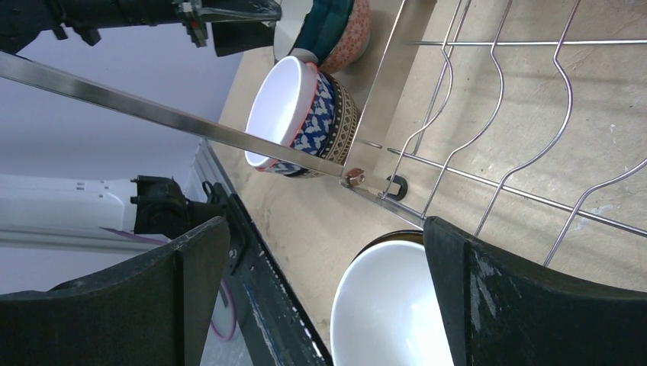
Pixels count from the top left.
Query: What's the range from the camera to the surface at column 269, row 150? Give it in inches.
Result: Estimated at 8.2 inches.
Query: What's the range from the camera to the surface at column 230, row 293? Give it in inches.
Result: Estimated at 20.2 inches.
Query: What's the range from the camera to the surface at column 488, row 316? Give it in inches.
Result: Estimated at 3.5 inches.
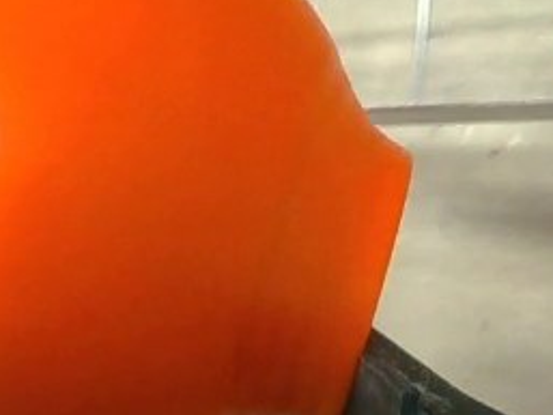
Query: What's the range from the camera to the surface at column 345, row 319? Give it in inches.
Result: Estimated at 5.0 inches.
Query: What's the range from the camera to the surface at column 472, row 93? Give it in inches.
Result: Estimated at 11.0 inches.
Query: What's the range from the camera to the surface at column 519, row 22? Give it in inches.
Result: Estimated at 10.7 inches.
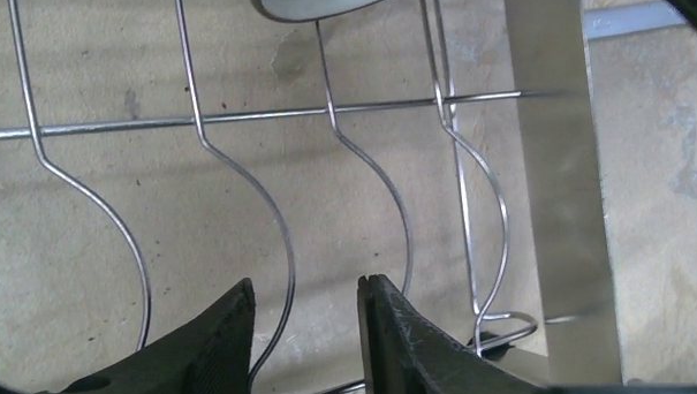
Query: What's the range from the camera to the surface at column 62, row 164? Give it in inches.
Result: Estimated at 6.2 inches.
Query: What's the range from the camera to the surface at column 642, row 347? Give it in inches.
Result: Estimated at 10.7 inches.
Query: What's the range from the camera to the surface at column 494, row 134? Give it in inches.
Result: Estimated at 9.1 inches.
